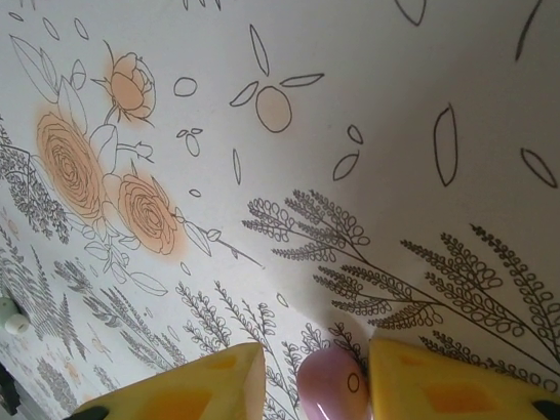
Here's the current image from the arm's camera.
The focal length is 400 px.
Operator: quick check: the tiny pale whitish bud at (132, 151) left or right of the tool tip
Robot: Left
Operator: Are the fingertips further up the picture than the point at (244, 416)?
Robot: Yes
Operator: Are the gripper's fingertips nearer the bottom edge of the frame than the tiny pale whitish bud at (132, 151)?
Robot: Yes
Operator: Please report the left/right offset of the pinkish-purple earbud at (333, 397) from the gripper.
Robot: Right: 0.3 cm
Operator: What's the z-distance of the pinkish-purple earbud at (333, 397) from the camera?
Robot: About 8.7 cm
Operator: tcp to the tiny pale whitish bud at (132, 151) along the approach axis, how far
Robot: About 4.2 cm
